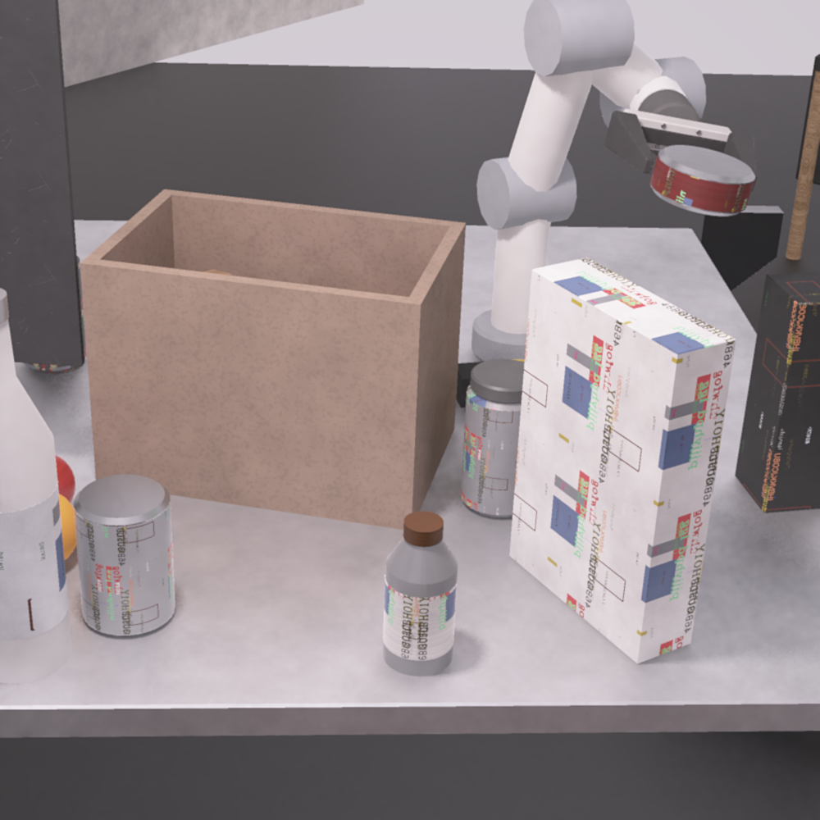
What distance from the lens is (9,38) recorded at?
1.206m

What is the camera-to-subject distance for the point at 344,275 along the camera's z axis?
4.747 feet

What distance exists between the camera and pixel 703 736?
7.633 ft

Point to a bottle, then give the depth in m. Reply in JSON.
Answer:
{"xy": [420, 599], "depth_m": 1.119}

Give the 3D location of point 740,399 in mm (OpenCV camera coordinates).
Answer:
(350, -11, 1590)

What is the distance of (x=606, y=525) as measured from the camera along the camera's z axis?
3.837ft

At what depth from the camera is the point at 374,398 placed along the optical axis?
4.214ft

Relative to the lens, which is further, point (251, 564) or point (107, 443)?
point (107, 443)

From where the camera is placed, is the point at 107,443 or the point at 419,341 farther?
the point at 107,443

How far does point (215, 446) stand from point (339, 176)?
336.5cm

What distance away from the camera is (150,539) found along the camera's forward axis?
45.21 inches

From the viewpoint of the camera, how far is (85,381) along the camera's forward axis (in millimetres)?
1575

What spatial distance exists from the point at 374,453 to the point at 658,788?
44.18 inches

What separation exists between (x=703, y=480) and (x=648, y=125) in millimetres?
413

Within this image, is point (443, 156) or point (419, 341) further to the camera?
point (443, 156)

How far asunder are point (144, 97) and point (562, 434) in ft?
14.439

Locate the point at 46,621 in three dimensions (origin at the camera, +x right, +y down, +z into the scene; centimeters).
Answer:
(-27.1, 15.7, 111.6)

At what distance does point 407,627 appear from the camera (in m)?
1.133
